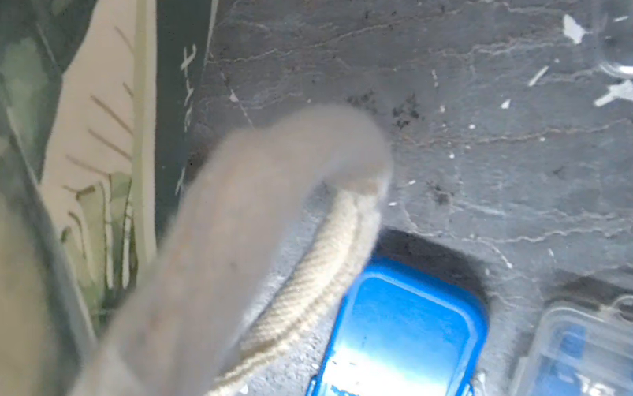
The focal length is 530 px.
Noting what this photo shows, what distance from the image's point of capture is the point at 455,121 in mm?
236

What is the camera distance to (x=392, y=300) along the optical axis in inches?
9.67

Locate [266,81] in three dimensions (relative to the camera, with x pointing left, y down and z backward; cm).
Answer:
(2.4, -5.1, -25.3)

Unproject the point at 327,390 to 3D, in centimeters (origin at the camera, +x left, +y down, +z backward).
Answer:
(-0.1, 7.9, -26.2)

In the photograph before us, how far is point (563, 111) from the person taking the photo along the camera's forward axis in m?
0.23

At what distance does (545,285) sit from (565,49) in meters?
0.08

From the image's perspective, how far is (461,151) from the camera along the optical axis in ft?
0.78

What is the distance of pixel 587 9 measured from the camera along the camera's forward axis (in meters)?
0.22

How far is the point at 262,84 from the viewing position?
25.4cm

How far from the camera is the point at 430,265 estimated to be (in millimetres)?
251

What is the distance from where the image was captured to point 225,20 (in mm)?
252

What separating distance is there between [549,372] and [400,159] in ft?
0.29

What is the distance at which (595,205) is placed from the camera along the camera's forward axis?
0.23 meters

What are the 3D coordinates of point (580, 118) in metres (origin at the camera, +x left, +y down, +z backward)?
(-0.086, -0.028, -0.226)
